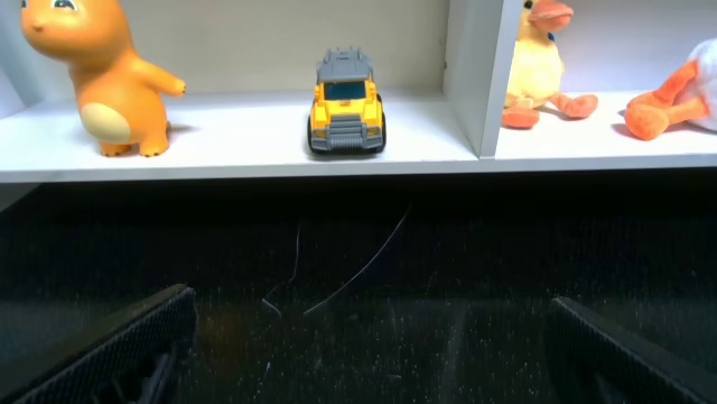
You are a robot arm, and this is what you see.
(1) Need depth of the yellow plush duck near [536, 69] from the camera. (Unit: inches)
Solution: Looks like 13 in.
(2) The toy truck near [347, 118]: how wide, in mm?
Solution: About 53 mm across.
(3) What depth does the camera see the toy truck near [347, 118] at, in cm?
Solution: It's 27 cm away.
